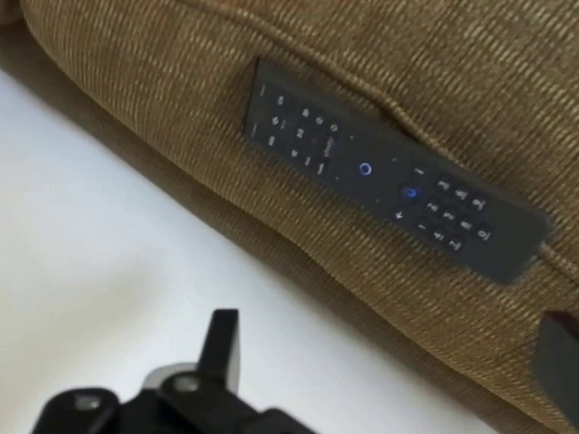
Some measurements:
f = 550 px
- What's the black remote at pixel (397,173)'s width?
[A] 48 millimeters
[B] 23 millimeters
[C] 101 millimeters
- [A]
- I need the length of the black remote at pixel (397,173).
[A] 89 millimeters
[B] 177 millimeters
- [B]
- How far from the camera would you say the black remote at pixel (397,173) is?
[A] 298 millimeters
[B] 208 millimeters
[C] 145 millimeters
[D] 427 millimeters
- [A]
